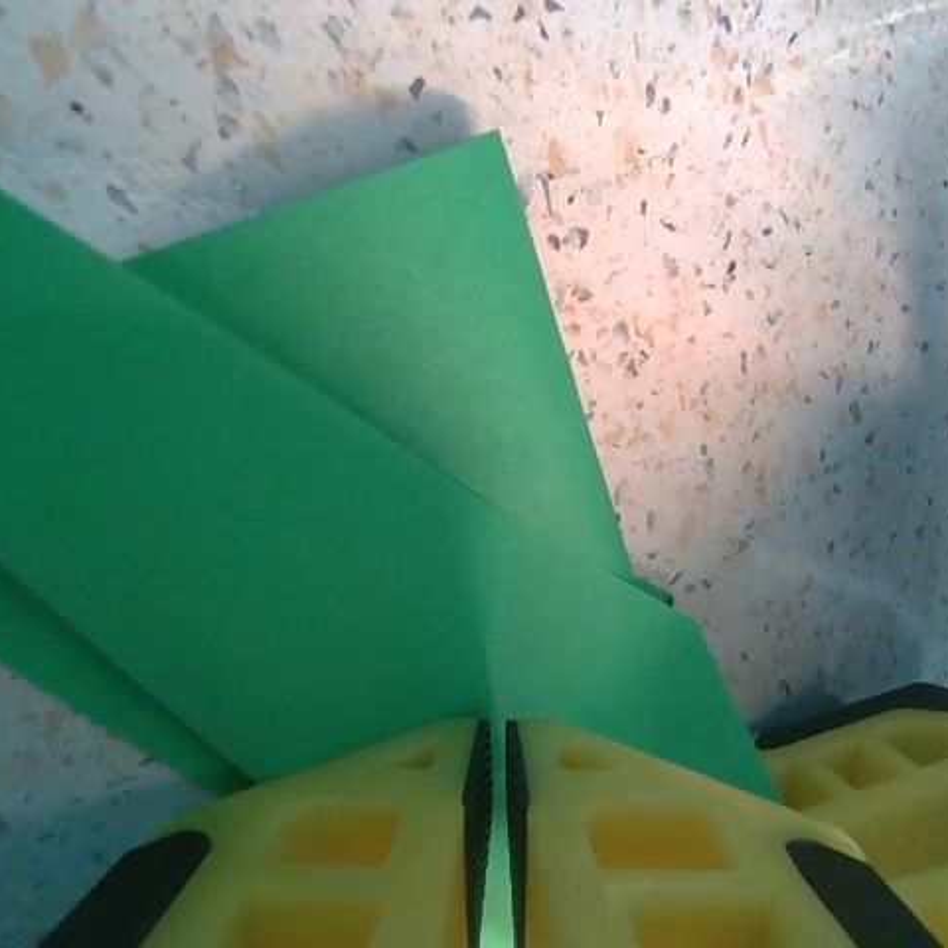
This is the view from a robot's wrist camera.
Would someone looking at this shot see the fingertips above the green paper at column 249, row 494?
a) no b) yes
a

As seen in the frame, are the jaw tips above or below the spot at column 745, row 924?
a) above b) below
a

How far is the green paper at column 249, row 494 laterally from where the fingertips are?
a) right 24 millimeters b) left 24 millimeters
b

